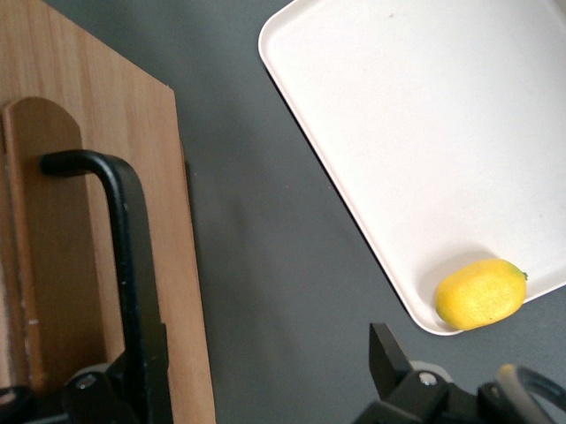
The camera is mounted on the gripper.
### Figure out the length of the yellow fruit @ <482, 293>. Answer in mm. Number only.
84

